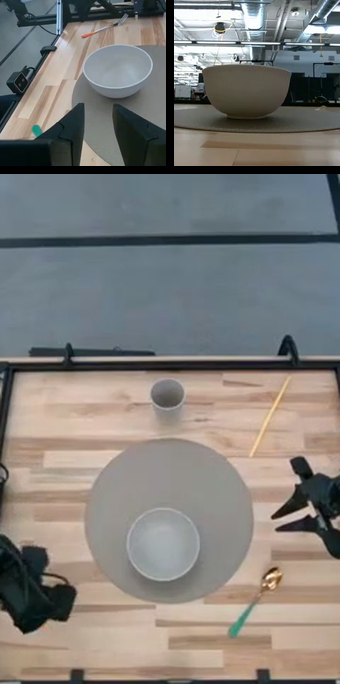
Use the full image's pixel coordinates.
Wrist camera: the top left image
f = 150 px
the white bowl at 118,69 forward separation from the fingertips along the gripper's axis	308 mm
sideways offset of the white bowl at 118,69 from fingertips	82 mm right
